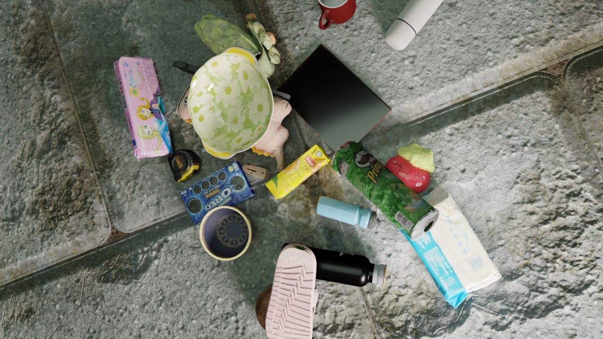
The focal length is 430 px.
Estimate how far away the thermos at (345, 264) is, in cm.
86.5
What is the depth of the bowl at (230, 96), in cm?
85.6
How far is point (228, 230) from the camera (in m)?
0.887
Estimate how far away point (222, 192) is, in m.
0.932
